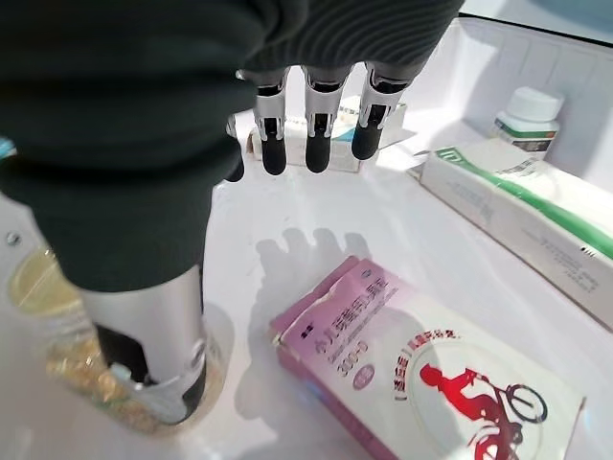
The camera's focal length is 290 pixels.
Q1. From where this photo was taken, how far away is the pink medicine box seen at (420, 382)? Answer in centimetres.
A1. 13.2 cm.

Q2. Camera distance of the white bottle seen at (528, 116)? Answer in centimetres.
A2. 26.2 cm.

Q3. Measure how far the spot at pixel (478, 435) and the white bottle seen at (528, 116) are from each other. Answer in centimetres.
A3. 26.9 cm.

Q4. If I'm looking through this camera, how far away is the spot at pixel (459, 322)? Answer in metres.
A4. 0.153 m.

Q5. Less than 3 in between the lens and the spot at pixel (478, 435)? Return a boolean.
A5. False

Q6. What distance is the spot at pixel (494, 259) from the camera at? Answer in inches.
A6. 8.4 in.

